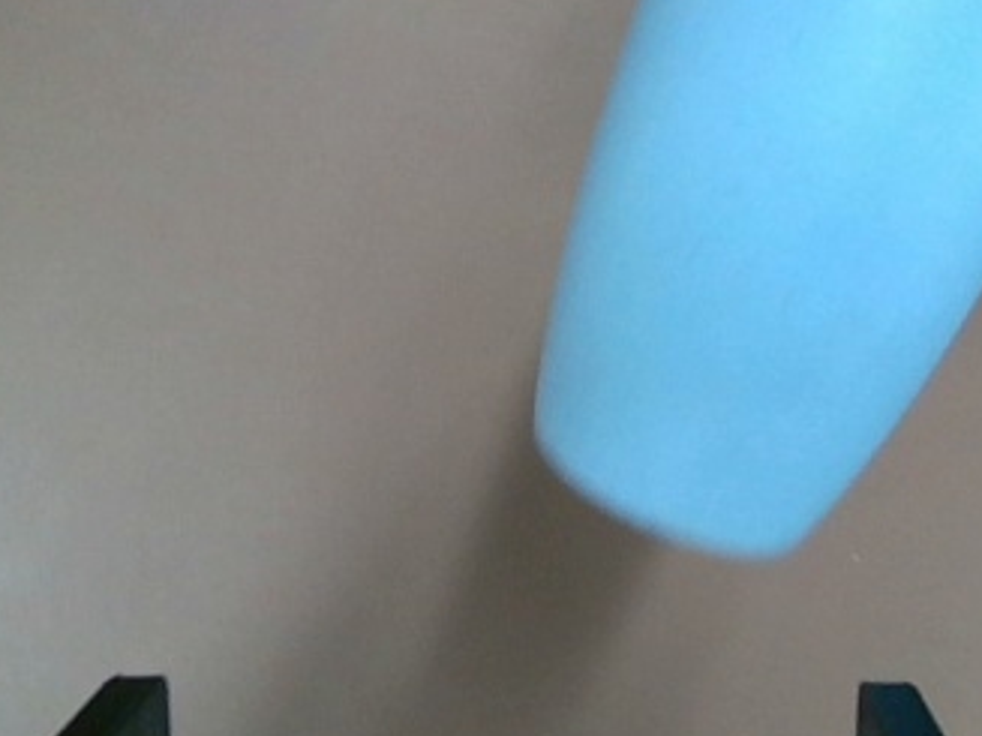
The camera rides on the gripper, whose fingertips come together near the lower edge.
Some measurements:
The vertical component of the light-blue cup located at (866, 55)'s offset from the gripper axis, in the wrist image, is 0.094 m up.
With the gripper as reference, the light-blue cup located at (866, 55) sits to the right.
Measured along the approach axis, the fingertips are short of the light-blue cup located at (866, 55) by 0.044 m.
